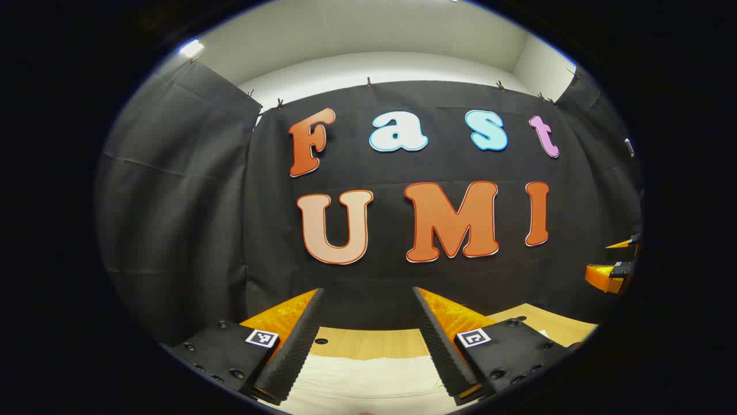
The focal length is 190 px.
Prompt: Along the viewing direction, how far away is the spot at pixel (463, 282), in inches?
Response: 22.3 in or so.

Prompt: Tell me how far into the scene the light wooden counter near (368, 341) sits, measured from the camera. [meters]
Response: That's 0.607 m.

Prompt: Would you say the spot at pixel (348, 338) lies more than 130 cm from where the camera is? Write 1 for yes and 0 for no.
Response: 0

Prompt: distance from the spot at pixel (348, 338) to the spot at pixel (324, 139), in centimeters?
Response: I get 98.3 cm.

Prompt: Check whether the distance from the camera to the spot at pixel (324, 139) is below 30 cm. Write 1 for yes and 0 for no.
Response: 0

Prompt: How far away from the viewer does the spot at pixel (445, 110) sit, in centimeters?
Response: Looks like 57.5 cm.

